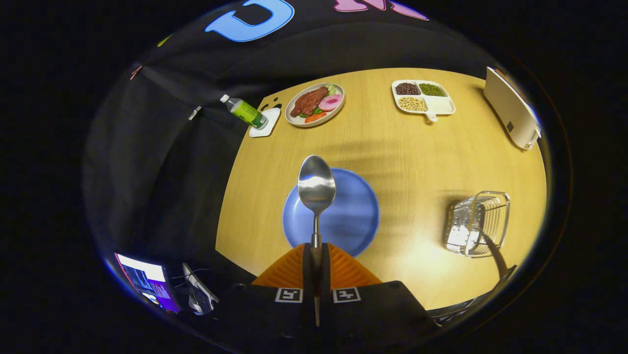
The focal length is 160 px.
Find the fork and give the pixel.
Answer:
(494,253)

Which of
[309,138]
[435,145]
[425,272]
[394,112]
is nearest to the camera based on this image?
[425,272]

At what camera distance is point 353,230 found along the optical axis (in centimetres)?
28.8

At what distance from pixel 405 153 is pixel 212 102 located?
108.3 centimetres

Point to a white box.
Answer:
(512, 114)

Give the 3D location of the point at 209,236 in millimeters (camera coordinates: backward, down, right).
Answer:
(-808, 392, -702)

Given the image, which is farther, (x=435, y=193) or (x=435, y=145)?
(x=435, y=145)

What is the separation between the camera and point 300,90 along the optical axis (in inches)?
22.87

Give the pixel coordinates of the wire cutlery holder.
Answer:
(478, 223)

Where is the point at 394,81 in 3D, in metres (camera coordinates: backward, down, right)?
(-0.369, -0.373, 0.243)

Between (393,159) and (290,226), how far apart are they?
274 millimetres

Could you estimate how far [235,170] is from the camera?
1.907 feet

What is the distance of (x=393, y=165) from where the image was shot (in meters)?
0.30

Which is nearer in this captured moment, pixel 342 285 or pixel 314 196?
pixel 342 285

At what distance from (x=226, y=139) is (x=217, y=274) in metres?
1.01

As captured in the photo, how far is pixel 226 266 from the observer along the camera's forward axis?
28.06 inches

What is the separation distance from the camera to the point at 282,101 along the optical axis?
0.60m

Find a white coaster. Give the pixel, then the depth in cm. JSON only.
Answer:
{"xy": [267, 126], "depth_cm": 56.4}

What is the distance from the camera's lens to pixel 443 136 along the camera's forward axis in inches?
10.01

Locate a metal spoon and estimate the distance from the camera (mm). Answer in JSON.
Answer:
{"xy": [316, 187], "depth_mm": 159}

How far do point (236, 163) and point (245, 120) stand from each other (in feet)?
0.67

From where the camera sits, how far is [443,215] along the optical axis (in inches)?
8.57

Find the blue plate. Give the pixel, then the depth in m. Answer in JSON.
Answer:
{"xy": [353, 221], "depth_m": 0.293}
